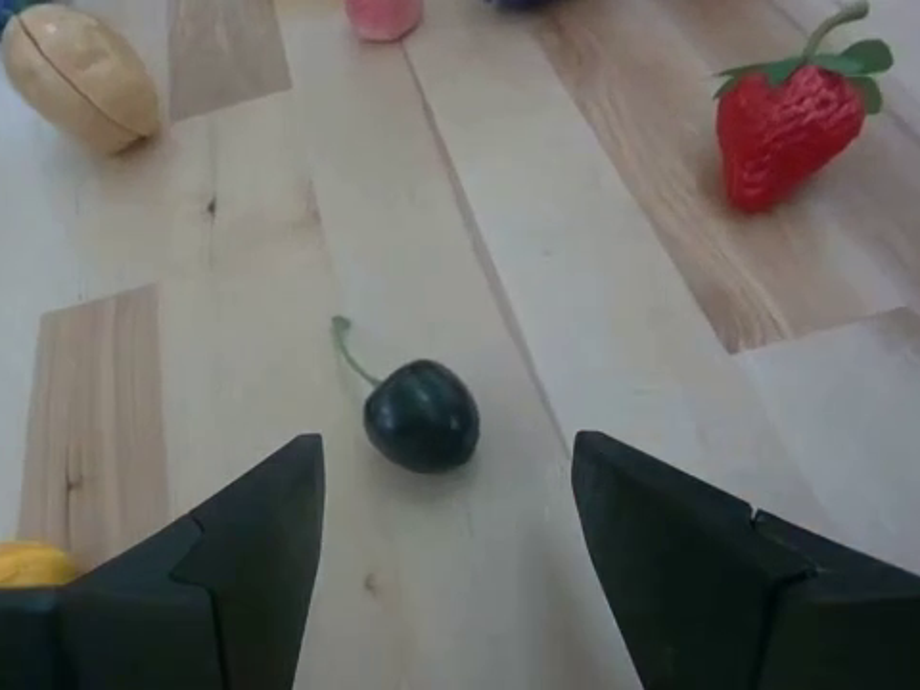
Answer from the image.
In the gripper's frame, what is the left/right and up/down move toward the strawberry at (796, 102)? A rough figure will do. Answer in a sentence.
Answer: Adjust 0.09 metres right and 0.06 metres up.
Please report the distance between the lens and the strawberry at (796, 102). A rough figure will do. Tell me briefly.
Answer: About 0.15 metres.
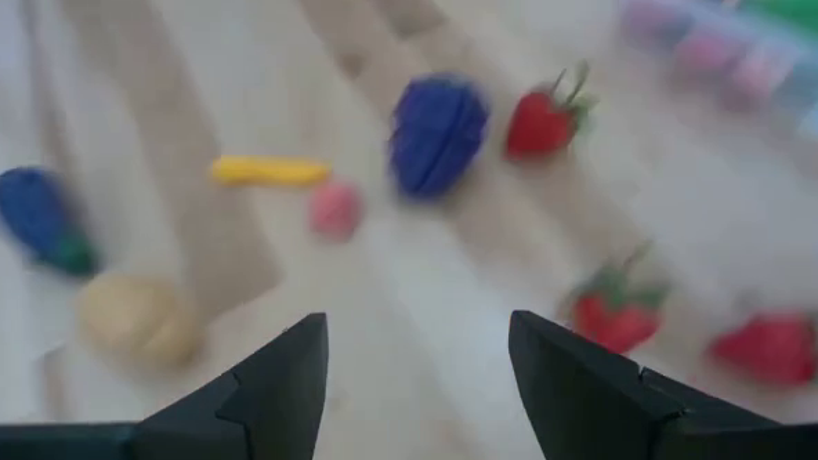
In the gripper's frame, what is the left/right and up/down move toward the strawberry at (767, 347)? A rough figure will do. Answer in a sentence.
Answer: Adjust 0.15 metres right and 0.04 metres down.
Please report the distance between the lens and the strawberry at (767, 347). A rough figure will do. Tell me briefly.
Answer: About 0.18 metres.
